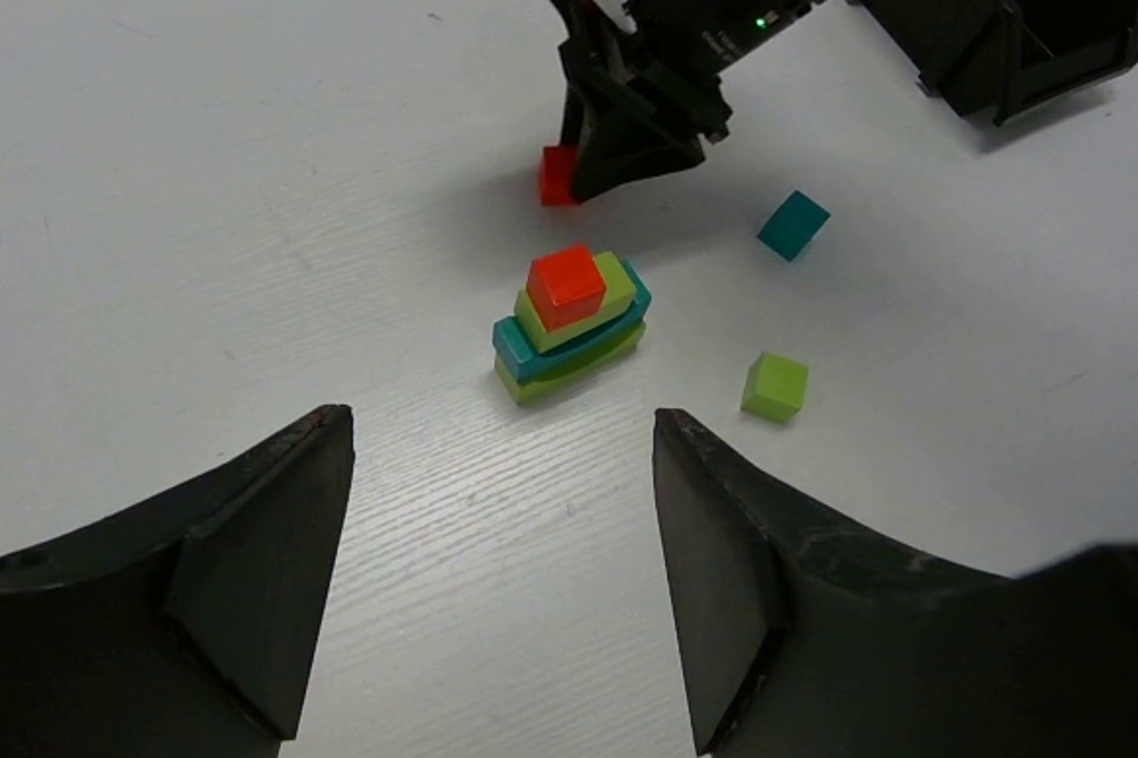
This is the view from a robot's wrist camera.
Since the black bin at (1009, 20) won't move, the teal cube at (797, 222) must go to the right in the image to meet it.
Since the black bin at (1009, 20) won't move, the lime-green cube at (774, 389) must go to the right in the image to meet it.
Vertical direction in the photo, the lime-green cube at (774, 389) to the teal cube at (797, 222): up.
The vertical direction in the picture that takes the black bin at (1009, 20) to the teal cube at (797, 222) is down.
